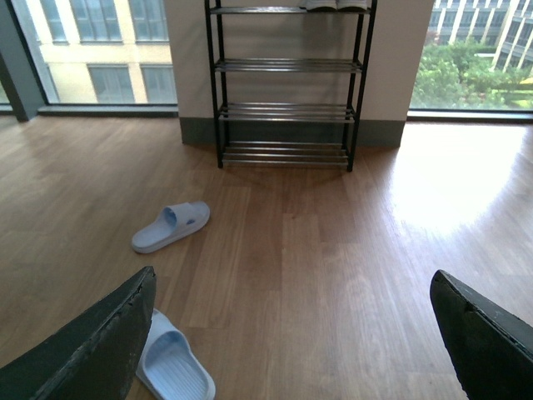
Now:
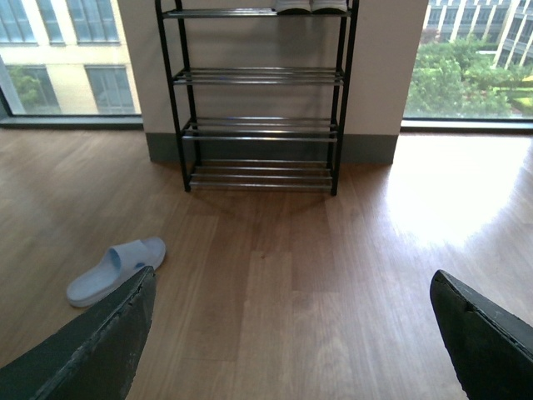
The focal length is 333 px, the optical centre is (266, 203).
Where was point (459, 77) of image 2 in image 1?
[457, 79]
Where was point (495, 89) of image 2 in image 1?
[493, 91]
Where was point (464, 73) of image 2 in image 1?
[462, 75]
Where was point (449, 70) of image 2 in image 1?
[447, 71]
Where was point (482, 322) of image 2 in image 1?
on the gripper
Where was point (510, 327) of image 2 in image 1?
on the gripper
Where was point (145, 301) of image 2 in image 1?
on the gripper
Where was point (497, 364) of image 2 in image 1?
on the gripper
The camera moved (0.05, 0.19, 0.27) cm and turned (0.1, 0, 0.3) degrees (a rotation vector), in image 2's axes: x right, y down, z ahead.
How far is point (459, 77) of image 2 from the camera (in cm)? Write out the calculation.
In image 1: (457, 79)
Lens distortion: small
Without the rotation = (457, 79) rotated by (-0.1, 0, -0.3) degrees = (456, 79)
Parallax in x = 456 - 459 = -3 px, too small to triangulate
Estimated depth ≈ 148.7 cm
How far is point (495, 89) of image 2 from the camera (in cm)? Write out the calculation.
In image 1: (493, 91)
Lens distortion: small
Without the rotation = (493, 91) rotated by (-0.1, 0, -0.3) degrees = (492, 90)
Parallax in x = 492 - 495 = -3 px, too small to triangulate
Estimated depth ≈ 150.4 cm
